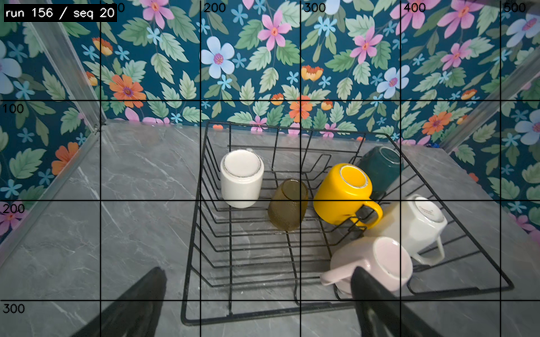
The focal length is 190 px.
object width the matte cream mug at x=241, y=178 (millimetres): 77
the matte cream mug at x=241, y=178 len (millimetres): 110
